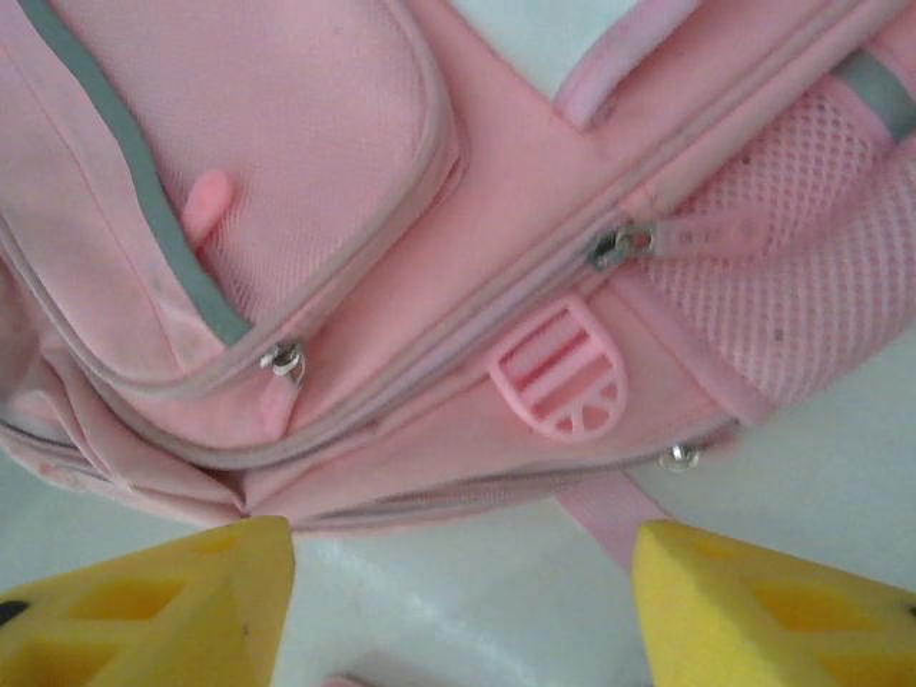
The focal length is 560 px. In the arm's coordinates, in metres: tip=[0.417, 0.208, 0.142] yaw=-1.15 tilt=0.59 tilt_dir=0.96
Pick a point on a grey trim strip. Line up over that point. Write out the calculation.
Grey trim strip: pixel (161, 215)
Spot straight below the gripper: (544, 468)
Gap right in the image ≈ -0.122 m
Gap up in the image ≈ 0.078 m
Image right, in the arm's axes = (cos(yaw), sin(yaw)) = (cos(-1.15), sin(-1.15)) = (0.408, -0.913)
Image up, in the arm's axes = (-sin(yaw), cos(yaw)) = (0.913, 0.408)
Move = gap right · image right + gap up · image up = -0.122 · (0.408, -0.913) + 0.078 · (0.913, 0.408) = (0.021, 0.143) m
Goal = tip + move = (0.417, 0.208) + (0.021, 0.143) = (0.438, 0.351) m
Distance to move = √(0.021² + 0.143²) = 0.145 m
Lined up before the move (within 0.02 m)? 0.145 ≥ 0.02, so no
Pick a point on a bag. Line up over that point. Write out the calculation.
Bag: pixel (481, 314)
Spot straight below the gripper: (544, 468)
Gap right in the image ≈ -0.015 m
Gap up in the image ≈ 0.044 m
Image right, in the arm's axes = (cos(yaw), sin(yaw)) = (cos(-1.15), sin(-1.15)) = (0.408, -0.913)
Image up, in the arm's axes = (-sin(yaw), cos(yaw)) = (0.913, 0.408)
Move = gap right · image right + gap up · image up = -0.015 · (0.408, -0.913) + 0.044 · (0.913, 0.408) = (0.034, 0.032) m
Goal = tip + move = (0.417, 0.208) + (0.034, 0.032) = (0.451, 0.240) m
Distance to move = √(0.034² + 0.032²) = 0.047 m
Lined up before the move (within 0.02 m)? 0.047 ≥ 0.02, so no
